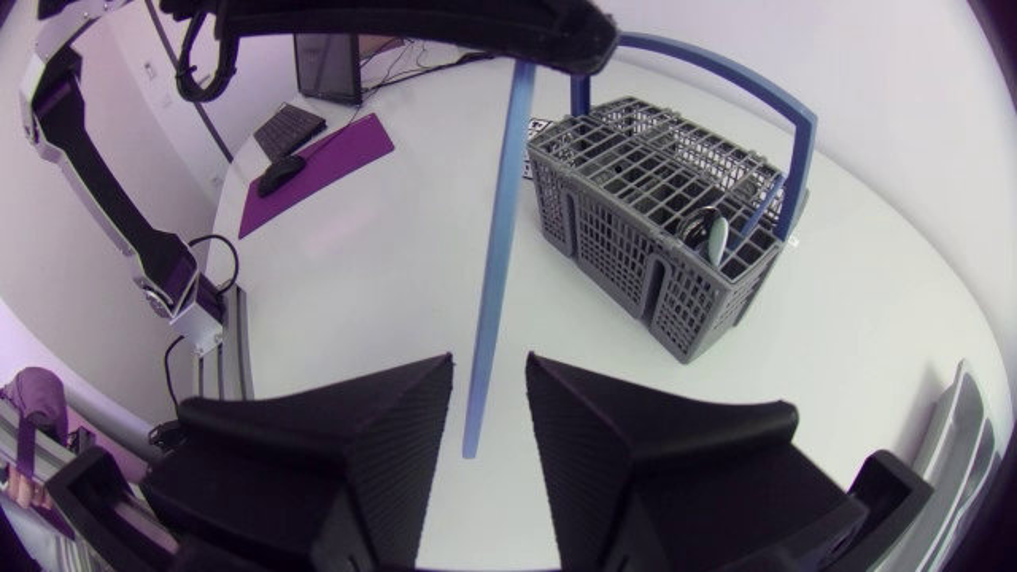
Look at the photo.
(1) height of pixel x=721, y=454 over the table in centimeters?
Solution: 23.7
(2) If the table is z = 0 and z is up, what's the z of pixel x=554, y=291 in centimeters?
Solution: 0.0
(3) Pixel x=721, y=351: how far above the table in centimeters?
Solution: 0.0
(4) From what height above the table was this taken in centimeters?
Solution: 28.8
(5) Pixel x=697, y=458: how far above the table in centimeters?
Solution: 23.8
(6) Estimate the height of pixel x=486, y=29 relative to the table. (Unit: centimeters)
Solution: 26.7
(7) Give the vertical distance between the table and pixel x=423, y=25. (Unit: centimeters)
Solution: 27.1
